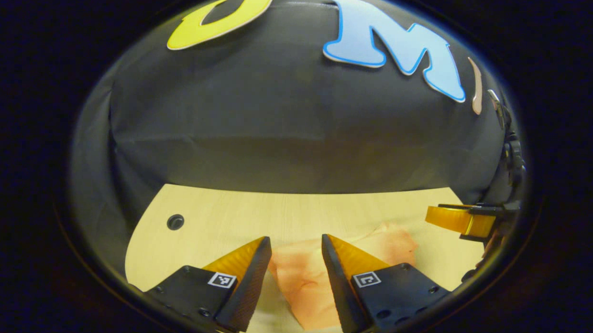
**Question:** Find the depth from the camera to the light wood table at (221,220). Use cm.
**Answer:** Close to 33.7 cm.

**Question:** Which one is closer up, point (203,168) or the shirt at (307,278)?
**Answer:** Closer: the shirt at (307,278)

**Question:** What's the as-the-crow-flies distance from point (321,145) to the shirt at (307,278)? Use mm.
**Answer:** Roughly 327 mm.

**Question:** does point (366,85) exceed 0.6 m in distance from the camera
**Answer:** no

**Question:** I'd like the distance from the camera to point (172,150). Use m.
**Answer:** Looks like 0.336 m.

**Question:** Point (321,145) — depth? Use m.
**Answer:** The camera is 0.343 m from point (321,145).

